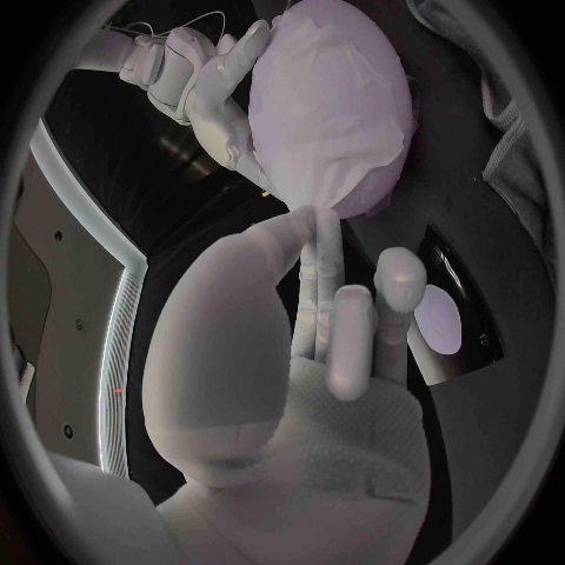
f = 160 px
nearer the camera, the spot at (238, 155) or the spot at (200, 161) - the spot at (238, 155)
the spot at (151, 259) depth - 114.6 centimeters
distance from camera to the spot at (151, 232) - 102.2 centimeters
the spot at (144, 236) camera range - 101.4 centimeters
the spot at (154, 226) distance from viewpoint - 100.3 centimeters
